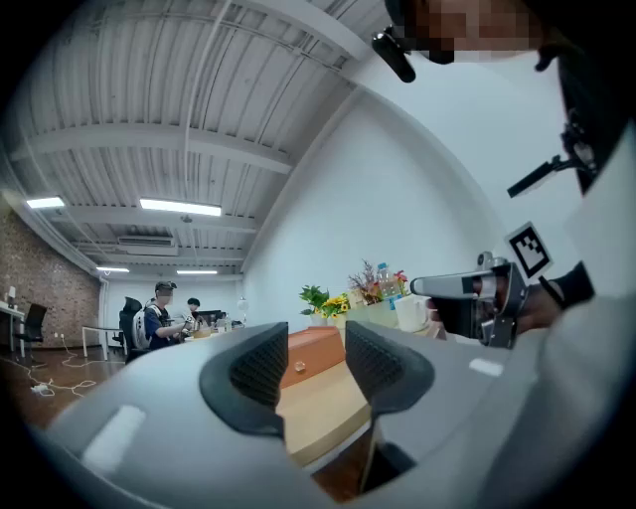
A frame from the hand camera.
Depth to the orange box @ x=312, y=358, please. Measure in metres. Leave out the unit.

0.27

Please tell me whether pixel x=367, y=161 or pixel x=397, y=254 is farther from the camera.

pixel x=367, y=161

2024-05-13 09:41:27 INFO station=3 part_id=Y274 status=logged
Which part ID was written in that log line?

The part ID in the log line is Y274.

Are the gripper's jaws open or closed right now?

The gripper is open, with a gap between its two dark jaws.

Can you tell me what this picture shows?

A fisheye view from a gripper with dark jaws in front of an orange-brown object on a table, with flowers, a bottle and a white mug nearby and people sitting in a large white office behind.

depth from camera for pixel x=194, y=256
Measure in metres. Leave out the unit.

3.70

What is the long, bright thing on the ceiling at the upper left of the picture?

A white ceiling light

